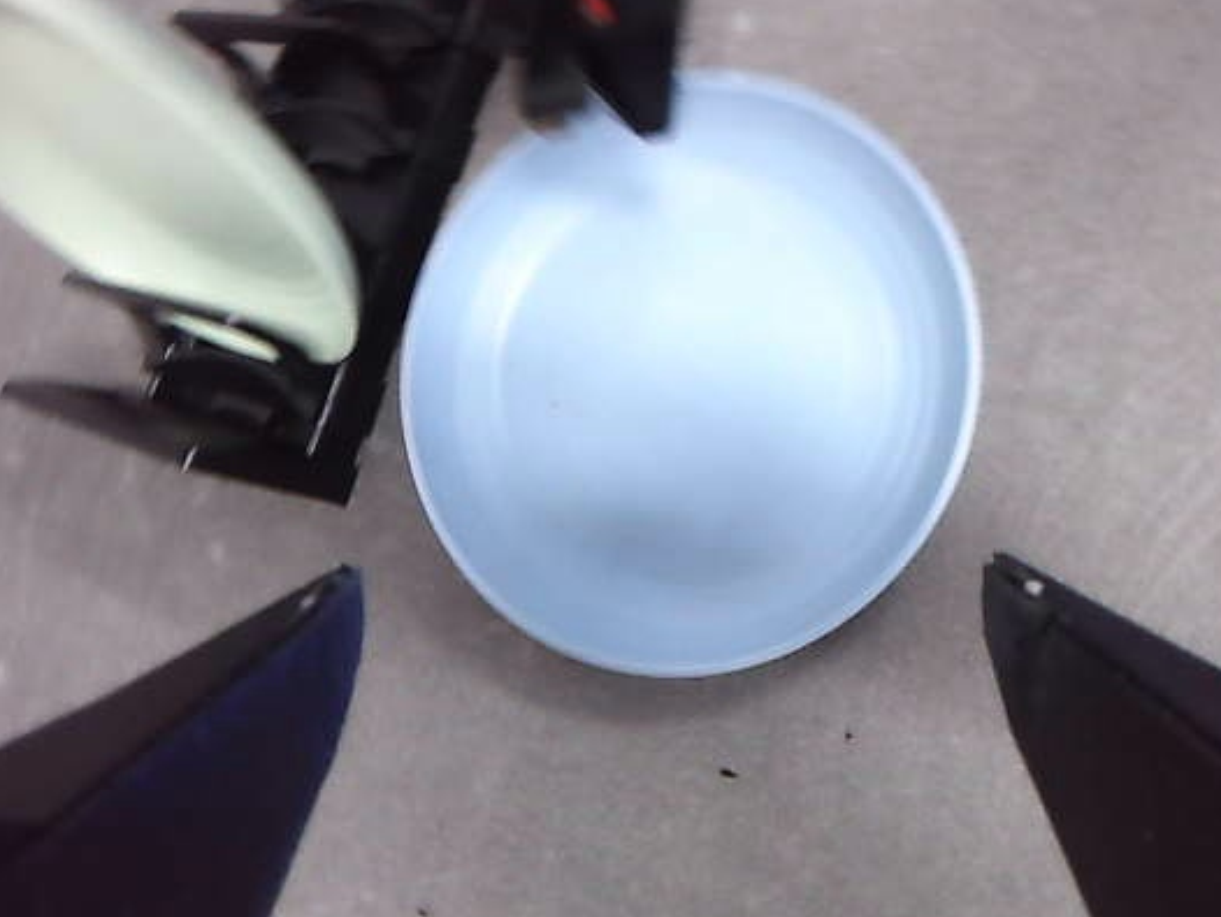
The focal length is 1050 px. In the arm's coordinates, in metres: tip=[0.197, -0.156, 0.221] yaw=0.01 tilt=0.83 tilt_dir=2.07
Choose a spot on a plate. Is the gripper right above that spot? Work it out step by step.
Plate: pixel (690, 381)
Going straight down, the gripper lands at: (1005, 693)
Error right in the image ≈ -0.093 m
Error up in the image ≈ 0.108 m
Image right, in the arm's axes = (cos(yaw), sin(yaw)) = (cos(0.01), sin(0.01)) = (1.000, 0.010)
Image up, in the arm's axes = (-sin(yaw), cos(yaw)) = (-0.010, 1.000)
Move = error right × image right + error up × image up = -0.093 × (1.000, 0.010) + 0.108 × (-0.010, 1.000) = (-0.094, 0.107) m
New position = tip + move = (0.197, -0.156) + (-0.094, 0.107) = (0.103, -0.049) m
Length of the move = √((-0.094)² + 0.107²) = 0.142 m
Lined up (within 0.02 m)? 0.142 ≥ 0.02, so no
